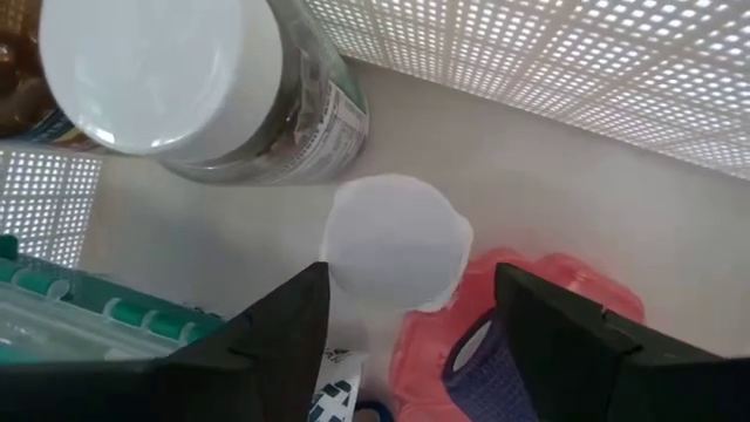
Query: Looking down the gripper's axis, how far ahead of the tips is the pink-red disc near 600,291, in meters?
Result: 0.04 m
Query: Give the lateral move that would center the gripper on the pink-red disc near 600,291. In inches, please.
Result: Right: 3 in
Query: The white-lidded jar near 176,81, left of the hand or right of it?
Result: Left
